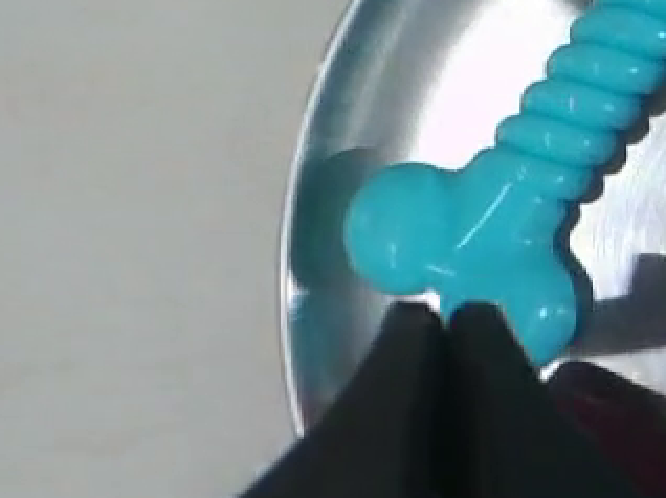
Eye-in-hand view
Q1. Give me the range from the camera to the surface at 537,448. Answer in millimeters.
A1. 86 millimeters.

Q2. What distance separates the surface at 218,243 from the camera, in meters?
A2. 0.271 meters from the camera.

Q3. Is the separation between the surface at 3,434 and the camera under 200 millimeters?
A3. No

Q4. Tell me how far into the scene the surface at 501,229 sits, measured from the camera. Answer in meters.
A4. About 0.222 meters from the camera.

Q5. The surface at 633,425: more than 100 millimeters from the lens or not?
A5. Yes

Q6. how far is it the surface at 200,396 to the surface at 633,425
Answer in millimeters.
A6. Around 108 millimeters.

